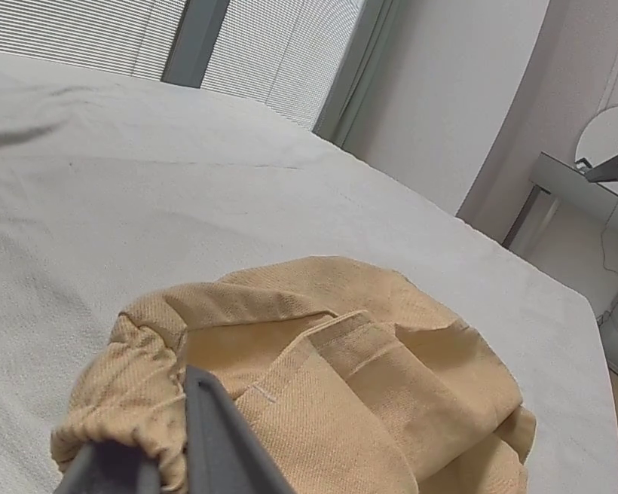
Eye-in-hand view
Now determine: pixel (148, 221) or pixel (292, 9), which is farther from the camera?
Pixel (292, 9) is deeper.
What's the length of the vector from pixel (100, 318) to pixel (250, 96), in centimetres?
~161.3 cm
Estimate the camera's range to pixel (100, 318). Use centimetres.
That's 25.7 cm.
I need to know which of pixel (22, 129) and pixel (250, 96) is farther from the camera.
Pixel (250, 96) is the farther one.
